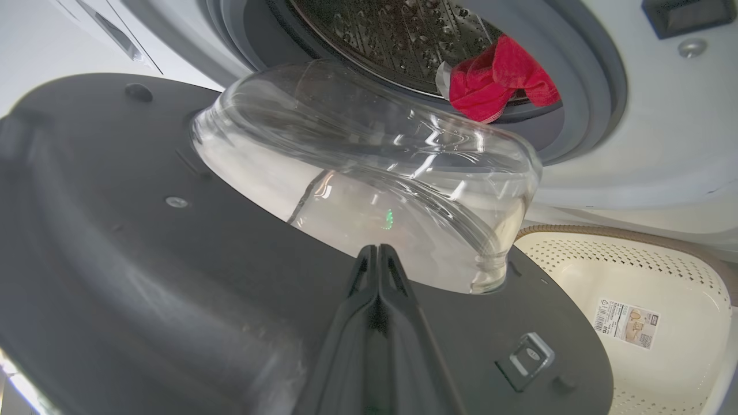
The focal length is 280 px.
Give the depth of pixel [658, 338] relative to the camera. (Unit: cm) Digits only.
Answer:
41.1
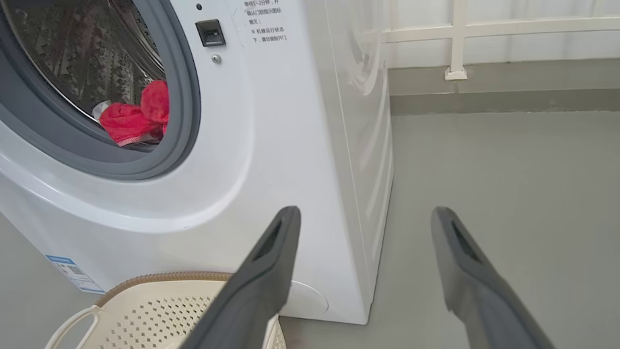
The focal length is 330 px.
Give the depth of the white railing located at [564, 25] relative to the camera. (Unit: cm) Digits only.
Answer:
95.2
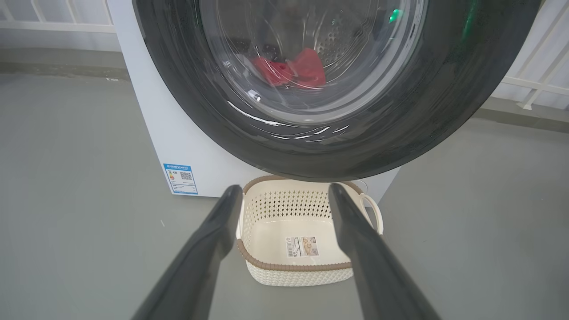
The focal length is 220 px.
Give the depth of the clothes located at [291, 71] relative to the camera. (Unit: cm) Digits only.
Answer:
46.5
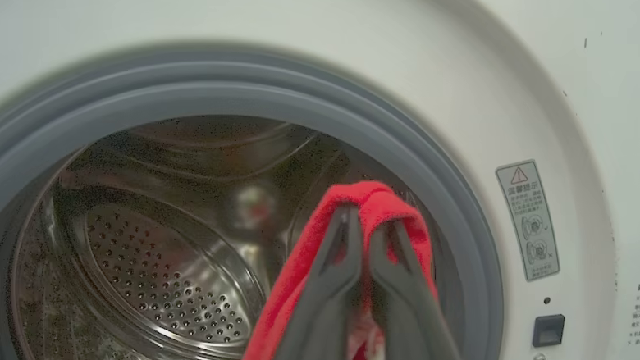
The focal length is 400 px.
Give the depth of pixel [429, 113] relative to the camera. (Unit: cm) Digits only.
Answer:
20.0
